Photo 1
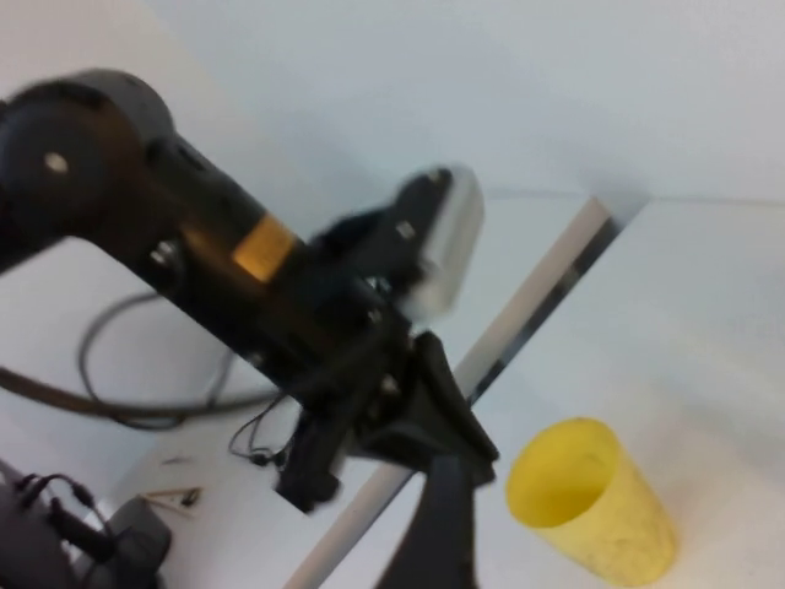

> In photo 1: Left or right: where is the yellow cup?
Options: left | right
right
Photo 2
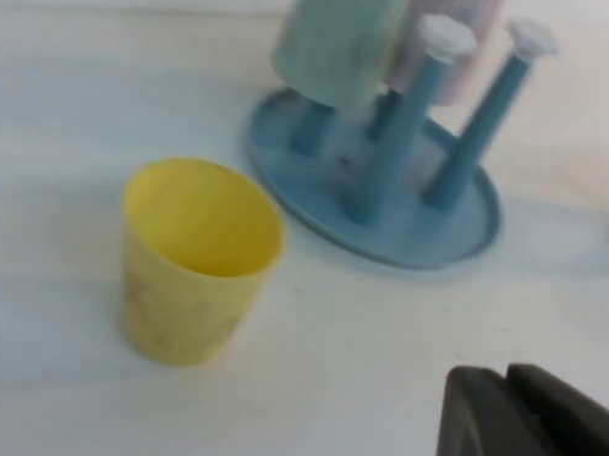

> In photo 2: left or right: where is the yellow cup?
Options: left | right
left
